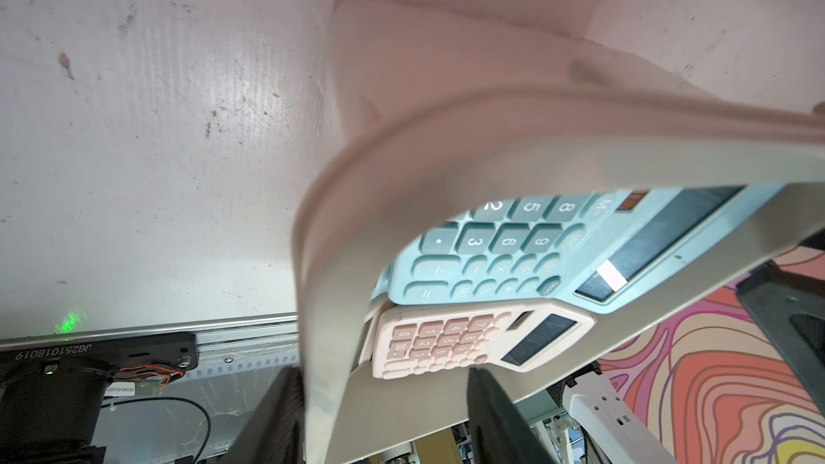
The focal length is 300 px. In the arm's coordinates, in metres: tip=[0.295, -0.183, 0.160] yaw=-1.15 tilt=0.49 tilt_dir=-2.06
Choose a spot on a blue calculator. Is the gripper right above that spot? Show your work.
Blue calculator: pixel (585, 249)
Going straight down, the gripper lands at: (330, 119)
Error right in the image ≈ 0.110 m
Error up in the image ≈ -0.025 m
Image right, in the arm's axes = (cos(yaw), sin(yaw)) = (cos(-1.15), sin(-1.15)) = (0.408, -0.913)
Image up, in the arm's axes = (-sin(yaw), cos(yaw)) = (0.913, 0.408)
Move = error right × image right + error up × image up = 0.110 × (0.408, -0.913) + (-0.025) × (0.913, 0.408) = (0.022, -0.111) m
Target = tip + move = (0.295, -0.183) + (0.022, -0.111) = (0.317, -0.294) m
Length of the move = √(0.022² + (-0.111)²) = 0.113 m
Lined up (within 0.02 m)? 0.113 ≥ 0.02, so no
